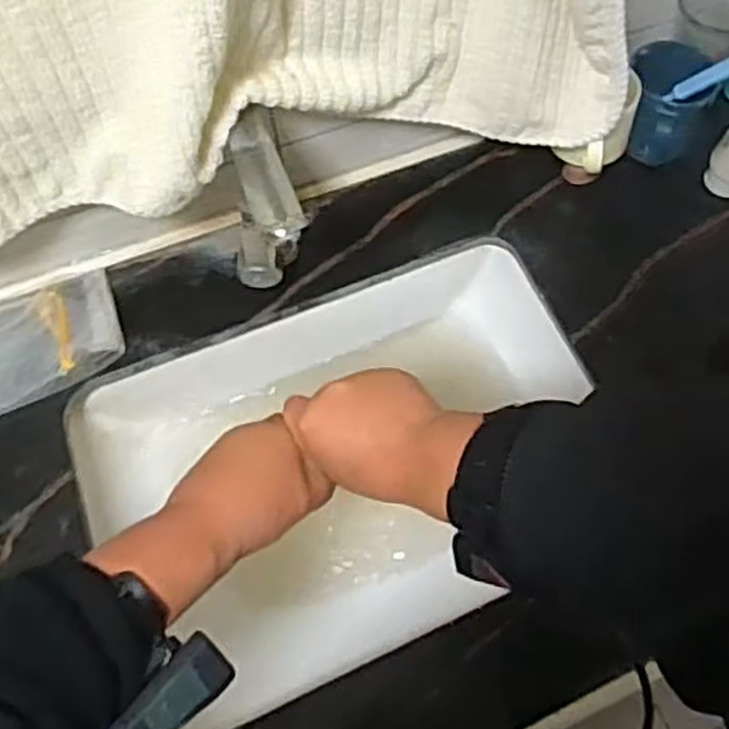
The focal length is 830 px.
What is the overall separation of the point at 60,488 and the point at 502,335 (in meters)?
0.422

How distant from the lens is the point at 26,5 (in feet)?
1.674

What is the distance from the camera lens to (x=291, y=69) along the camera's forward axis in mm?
623

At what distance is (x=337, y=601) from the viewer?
768 mm

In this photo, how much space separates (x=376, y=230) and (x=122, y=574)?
43.1 cm

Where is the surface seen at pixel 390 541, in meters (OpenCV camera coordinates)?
(0.026, 0.157, 0.785)

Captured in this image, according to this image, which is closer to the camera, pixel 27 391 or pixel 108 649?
pixel 108 649

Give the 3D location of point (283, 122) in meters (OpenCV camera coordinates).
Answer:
(-0.073, -0.222, 0.740)

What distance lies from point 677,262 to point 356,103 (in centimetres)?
33.2

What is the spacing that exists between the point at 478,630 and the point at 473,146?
454 mm

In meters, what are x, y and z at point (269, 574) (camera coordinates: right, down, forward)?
(-0.079, 0.178, 0.767)

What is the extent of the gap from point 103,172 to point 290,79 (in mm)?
164

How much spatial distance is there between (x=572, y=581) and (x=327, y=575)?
0.745 ft

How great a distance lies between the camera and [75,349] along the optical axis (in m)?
0.740

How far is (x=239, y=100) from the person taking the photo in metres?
0.600

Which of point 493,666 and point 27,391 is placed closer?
point 493,666

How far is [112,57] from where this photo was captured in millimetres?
563

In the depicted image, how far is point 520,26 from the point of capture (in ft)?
2.007

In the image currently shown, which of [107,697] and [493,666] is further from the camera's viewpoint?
[493,666]

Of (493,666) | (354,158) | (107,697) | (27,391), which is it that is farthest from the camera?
(354,158)

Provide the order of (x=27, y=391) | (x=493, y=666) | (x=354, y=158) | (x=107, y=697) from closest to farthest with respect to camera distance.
(x=107, y=697), (x=493, y=666), (x=27, y=391), (x=354, y=158)

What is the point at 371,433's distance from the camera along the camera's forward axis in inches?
20.28

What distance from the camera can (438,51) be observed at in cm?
65.7
